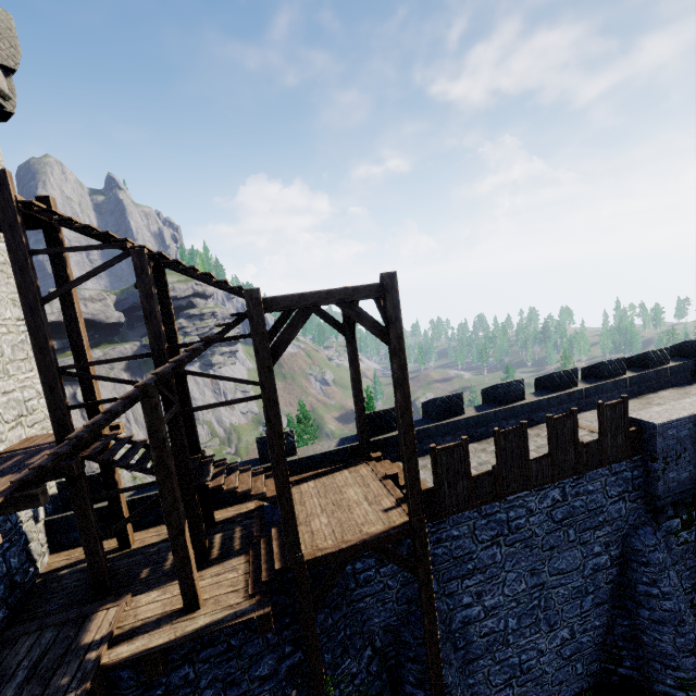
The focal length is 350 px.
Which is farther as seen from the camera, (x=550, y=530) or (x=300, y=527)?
(x=550, y=530)

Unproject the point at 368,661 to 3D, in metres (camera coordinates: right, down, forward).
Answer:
(0.55, 8.51, 9.44)

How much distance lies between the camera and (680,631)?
1116cm

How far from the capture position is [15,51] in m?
11.5

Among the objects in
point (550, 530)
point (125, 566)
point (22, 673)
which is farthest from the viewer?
point (550, 530)

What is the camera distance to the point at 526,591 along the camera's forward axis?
11039 mm

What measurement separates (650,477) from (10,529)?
19016mm

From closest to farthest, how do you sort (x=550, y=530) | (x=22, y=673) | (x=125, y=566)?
(x=22, y=673) < (x=125, y=566) < (x=550, y=530)

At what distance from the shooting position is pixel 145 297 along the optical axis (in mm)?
8250

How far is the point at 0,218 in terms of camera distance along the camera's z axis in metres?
7.39

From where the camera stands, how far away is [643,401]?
15711mm

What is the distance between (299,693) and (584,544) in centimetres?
971

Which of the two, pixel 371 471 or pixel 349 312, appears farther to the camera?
pixel 371 471

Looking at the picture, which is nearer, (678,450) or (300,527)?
(300,527)

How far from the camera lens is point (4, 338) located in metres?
10.1

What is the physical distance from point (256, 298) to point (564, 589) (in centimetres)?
1347

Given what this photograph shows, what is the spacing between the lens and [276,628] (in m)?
8.13

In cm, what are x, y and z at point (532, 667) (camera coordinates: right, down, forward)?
(603, 1044, 1138)

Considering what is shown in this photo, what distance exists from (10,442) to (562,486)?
1633 centimetres

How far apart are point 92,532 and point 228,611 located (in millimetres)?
3891

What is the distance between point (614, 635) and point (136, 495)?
55.4ft

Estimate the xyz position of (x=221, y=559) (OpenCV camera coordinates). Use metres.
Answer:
(-3.33, 5.56, 9.14)

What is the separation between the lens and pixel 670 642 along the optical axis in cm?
1118
